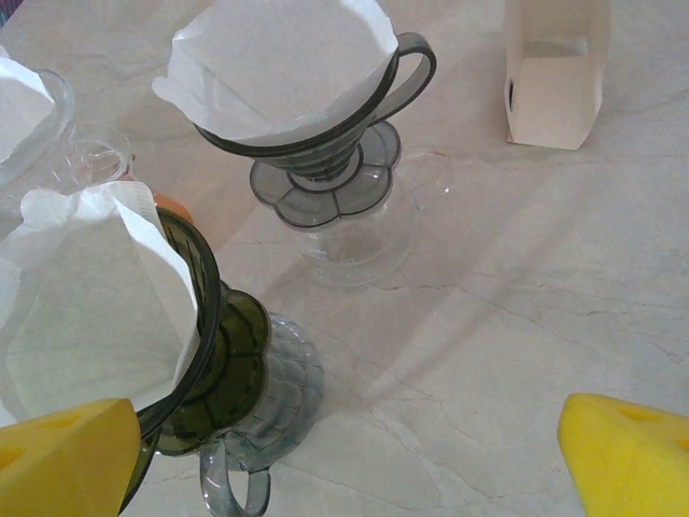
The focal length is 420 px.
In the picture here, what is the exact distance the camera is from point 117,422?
86 mm

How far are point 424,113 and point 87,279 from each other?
0.316 metres

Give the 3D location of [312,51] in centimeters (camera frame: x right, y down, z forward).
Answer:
(-1.4, -10.7, 21.5)

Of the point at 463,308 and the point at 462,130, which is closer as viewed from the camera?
the point at 463,308

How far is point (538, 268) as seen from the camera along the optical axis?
0.312 metres

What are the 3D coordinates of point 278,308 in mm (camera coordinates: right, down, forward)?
(-49, 39, 341)

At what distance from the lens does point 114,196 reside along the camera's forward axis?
0.175m

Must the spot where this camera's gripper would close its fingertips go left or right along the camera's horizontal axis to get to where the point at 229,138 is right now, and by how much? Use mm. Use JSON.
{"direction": "left", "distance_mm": 47}

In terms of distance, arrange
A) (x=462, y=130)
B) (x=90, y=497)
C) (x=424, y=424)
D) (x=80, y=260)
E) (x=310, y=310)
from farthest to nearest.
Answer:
1. (x=462, y=130)
2. (x=310, y=310)
3. (x=424, y=424)
4. (x=80, y=260)
5. (x=90, y=497)

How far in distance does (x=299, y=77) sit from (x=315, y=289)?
0.164m

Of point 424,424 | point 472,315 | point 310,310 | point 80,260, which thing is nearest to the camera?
point 80,260

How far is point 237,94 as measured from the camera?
8.95 inches

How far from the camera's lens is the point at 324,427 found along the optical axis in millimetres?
296

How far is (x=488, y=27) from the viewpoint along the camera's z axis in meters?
0.425

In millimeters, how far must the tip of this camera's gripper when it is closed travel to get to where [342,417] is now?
216

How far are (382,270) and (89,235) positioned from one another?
21.0 cm

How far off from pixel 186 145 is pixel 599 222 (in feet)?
1.268

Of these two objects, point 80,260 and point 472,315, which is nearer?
point 80,260

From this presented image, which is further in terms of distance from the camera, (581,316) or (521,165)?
(521,165)

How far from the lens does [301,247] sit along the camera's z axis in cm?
36.1

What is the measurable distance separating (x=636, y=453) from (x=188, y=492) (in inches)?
11.92

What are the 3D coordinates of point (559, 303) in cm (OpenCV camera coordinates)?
(15.6, 3.1, 29.9)

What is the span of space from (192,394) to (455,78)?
36.2 cm

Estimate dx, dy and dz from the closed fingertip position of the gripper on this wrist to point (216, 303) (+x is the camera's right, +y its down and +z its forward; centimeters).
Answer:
(-4.7, -1.9, 6.5)

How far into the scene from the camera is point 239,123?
0.221 metres

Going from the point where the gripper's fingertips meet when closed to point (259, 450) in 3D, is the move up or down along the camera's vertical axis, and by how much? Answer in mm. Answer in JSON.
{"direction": "down", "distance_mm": 83}

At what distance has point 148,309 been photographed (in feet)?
0.687
